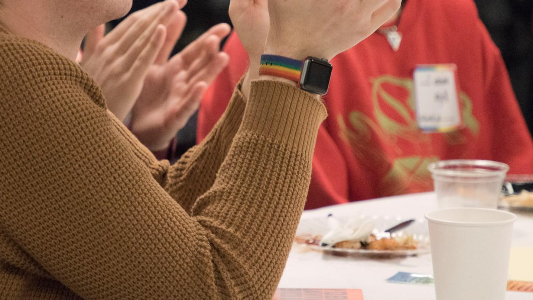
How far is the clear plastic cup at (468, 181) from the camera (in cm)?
270.0
